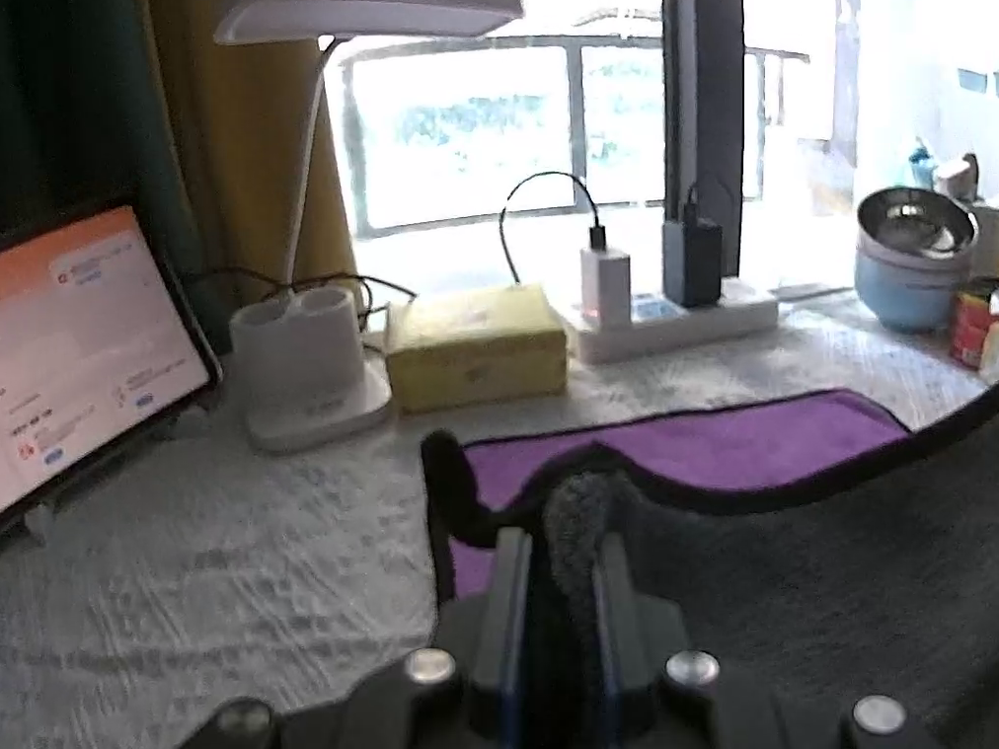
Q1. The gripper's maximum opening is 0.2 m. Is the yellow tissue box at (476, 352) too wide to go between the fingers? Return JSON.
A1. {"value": false}

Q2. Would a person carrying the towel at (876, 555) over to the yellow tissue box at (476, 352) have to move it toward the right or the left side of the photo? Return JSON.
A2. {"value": "left"}

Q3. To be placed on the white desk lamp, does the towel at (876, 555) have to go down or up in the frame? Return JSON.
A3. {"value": "up"}

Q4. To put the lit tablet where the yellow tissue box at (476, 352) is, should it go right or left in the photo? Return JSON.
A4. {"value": "right"}

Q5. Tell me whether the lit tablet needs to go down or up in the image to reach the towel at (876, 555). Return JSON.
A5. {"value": "down"}

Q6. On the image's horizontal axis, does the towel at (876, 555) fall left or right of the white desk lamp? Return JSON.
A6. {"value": "right"}

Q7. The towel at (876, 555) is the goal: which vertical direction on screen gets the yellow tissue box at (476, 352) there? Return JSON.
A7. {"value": "down"}

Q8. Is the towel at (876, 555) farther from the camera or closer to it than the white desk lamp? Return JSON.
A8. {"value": "closer"}

